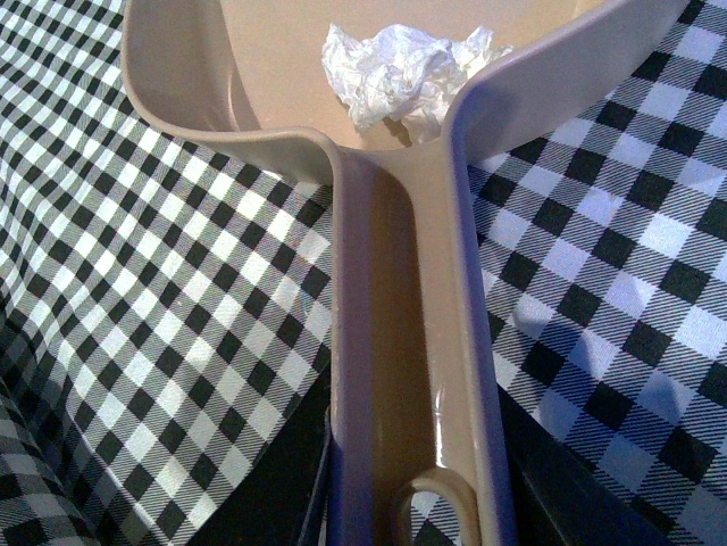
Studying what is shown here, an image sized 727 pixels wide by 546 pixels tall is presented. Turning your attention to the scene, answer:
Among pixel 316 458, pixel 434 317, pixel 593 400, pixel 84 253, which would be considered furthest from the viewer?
pixel 84 253

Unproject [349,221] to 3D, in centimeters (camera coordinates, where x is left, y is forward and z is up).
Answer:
(0.3, 9.5, 1.2)

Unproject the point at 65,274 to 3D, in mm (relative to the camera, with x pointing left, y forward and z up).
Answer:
(154, 234, 2)

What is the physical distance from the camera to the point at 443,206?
0.093m

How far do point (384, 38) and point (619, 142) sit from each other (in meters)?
0.090

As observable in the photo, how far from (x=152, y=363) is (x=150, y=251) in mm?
55

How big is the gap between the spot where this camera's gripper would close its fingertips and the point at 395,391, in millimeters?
13

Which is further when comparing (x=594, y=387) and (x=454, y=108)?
(x=594, y=387)

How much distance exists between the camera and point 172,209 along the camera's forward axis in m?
0.219

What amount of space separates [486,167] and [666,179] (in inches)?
2.19

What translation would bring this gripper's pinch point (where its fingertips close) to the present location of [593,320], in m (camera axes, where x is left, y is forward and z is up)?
(-0.061, 0.035, 0.009)

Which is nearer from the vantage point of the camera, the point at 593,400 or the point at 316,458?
the point at 316,458

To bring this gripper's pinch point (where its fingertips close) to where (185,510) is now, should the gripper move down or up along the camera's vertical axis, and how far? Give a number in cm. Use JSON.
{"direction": "down", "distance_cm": 6.6}

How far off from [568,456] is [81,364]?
209mm

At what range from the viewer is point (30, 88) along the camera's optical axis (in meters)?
0.299

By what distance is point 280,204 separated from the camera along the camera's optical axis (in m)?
0.194

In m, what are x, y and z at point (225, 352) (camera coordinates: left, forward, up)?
(0.056, 0.184, -0.030)

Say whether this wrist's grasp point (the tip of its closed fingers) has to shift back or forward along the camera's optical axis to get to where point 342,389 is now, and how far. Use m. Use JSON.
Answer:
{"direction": "back", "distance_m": 0.022}

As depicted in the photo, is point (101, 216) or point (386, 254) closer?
point (386, 254)

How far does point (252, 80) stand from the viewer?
20.2 cm

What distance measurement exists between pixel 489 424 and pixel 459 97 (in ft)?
0.219

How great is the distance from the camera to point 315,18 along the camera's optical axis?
19.6 centimetres

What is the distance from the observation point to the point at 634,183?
14.3 cm

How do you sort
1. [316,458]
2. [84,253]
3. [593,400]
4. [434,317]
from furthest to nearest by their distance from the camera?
[84,253]
[593,400]
[434,317]
[316,458]

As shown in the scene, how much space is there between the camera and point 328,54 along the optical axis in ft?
0.584

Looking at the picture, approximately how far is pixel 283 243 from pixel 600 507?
0.486ft

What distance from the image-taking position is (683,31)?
149mm
